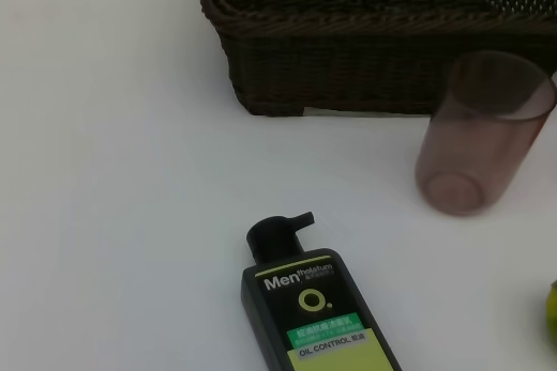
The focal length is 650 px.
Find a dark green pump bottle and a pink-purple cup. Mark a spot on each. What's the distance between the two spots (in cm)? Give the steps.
Dark green pump bottle: pixel (321, 335), depth ≈ 37.9 cm
Pink-purple cup: pixel (481, 130), depth ≈ 40.4 cm
Gap across the image ≈ 16.0 cm
Depth gap = 40.4 - 37.9 = 2.5 cm
Straight-line distance = √(gap across the image² + depth gap²) = √(16.0² + 2.5²) = 16.2 cm
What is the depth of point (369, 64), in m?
0.49
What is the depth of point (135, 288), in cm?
44.3
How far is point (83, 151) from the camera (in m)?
0.52
